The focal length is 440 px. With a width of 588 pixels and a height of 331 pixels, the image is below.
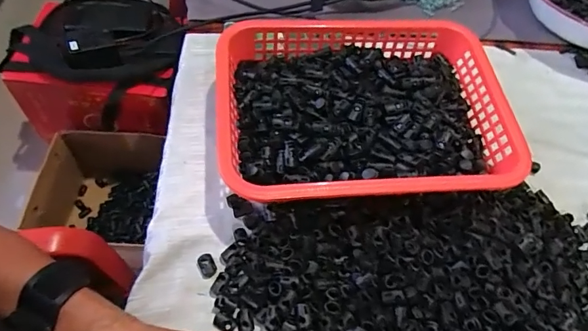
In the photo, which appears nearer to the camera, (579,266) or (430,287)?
(430,287)

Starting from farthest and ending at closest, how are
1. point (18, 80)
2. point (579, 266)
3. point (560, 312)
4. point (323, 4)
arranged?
point (18, 80), point (323, 4), point (579, 266), point (560, 312)

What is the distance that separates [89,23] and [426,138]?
0.66m

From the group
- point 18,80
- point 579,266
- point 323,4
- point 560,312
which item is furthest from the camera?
point 18,80

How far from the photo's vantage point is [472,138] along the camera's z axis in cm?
47.8

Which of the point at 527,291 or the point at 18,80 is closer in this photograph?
the point at 527,291

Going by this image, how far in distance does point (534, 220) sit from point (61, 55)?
2.480 feet

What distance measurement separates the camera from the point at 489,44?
606 mm

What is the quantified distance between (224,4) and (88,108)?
375 mm

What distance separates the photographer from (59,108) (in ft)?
2.65

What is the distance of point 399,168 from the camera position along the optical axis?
1.412 ft

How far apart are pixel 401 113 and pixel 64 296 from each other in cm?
34.6

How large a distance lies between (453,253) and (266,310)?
0.17m

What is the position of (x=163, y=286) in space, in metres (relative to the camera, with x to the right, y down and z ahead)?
(-0.120, 0.110, 0.412)

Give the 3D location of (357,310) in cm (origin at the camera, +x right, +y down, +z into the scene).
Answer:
(5.5, 12.7, 39.5)

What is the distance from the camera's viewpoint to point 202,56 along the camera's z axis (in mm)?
541

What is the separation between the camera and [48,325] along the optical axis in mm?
325

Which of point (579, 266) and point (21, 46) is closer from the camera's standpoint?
point (579, 266)

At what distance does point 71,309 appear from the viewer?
12.75 inches

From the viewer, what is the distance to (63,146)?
858 millimetres

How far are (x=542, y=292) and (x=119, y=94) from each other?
2.269 feet

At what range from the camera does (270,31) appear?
19.12 inches

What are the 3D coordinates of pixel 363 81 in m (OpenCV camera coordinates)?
(0.076, -0.092, 0.475)
